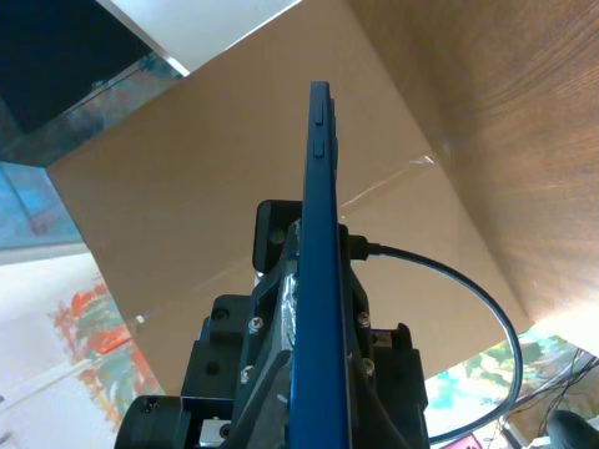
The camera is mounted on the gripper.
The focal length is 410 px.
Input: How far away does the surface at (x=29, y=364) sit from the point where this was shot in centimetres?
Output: 270.8 cm
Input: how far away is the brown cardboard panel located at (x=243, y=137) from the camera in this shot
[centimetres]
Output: 86.8 cm
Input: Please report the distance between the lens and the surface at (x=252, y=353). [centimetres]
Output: 16.6 cm
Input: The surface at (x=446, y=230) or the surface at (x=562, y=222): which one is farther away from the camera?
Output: the surface at (x=446, y=230)
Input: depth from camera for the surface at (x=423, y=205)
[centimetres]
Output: 80.1 cm
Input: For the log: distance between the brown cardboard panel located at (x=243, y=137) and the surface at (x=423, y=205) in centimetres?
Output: 40.0 cm
